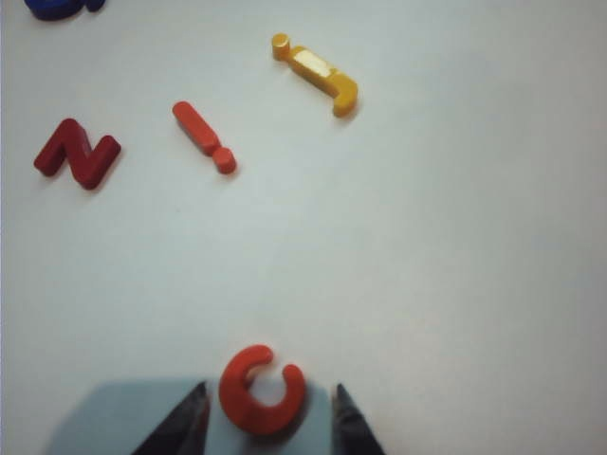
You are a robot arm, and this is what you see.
### Depth estimate for pixel x=207, y=385, please. Report lengths in centimeters. No need to be exact.
Looking through the camera, pixel x=207, y=385 is about 13 centimetres away.

### Depth estimate for pixel x=232, y=189, please. Report lengths in centimeters. No need to be exact.
Looking through the camera, pixel x=232, y=189 is about 15 centimetres away.

### Depth estimate for pixel x=466, y=225, please. Report lengths in centimeters. No need to be exact.
Looking through the camera, pixel x=466, y=225 is about 14 centimetres away.

### Depth estimate for pixel x=292, y=96, please. Report lengths in centimeters. No need to be exact.
Looking through the camera, pixel x=292, y=96 is about 16 centimetres away.

### Depth estimate for pixel x=240, y=100, please. Report lengths in centimeters. No need to be exact.
Looking through the camera, pixel x=240, y=100 is about 16 centimetres away.

### Depth estimate for pixel x=573, y=342, please. Report lengths in centimeters. No need to be exact.
Looking through the camera, pixel x=573, y=342 is about 13 centimetres away.

### What's the 3D distance pixel x=292, y=96 to pixel x=240, y=100? Report lengths in centimeters. No need to be exact.
The real-world distance between pixel x=292, y=96 and pixel x=240, y=100 is approximately 2 centimetres.

